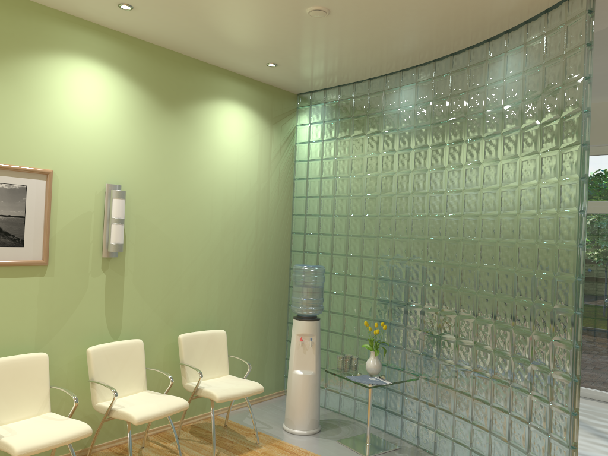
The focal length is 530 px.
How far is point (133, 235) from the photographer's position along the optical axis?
4379 millimetres

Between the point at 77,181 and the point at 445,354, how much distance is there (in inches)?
127

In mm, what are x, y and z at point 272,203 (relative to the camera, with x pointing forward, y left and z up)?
(5636, 334, 264)

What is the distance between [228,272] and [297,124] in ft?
6.07

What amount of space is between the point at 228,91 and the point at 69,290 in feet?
7.80

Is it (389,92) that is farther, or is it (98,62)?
(389,92)

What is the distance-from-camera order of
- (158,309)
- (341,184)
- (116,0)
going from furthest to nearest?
(341,184), (158,309), (116,0)

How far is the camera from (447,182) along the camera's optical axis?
4384mm

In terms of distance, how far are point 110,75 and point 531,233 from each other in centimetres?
337

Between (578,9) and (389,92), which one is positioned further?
(389,92)

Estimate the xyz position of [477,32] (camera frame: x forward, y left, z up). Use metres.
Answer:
(3.92, -1.29, 1.45)

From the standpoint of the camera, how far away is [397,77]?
4924 millimetres

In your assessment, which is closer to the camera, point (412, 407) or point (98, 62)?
point (98, 62)

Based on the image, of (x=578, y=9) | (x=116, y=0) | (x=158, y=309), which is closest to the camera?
(x=578, y=9)

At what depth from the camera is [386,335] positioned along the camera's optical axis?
4899mm

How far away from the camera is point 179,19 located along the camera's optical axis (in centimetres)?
393

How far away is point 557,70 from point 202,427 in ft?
13.3

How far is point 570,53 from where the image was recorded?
10.7 ft

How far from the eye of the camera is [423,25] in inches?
151

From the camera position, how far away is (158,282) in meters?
4.58

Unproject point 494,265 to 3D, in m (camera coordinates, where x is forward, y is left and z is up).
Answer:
(3.89, -1.41, -0.28)

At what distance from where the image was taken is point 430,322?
4488mm

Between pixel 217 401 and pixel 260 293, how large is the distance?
1580mm
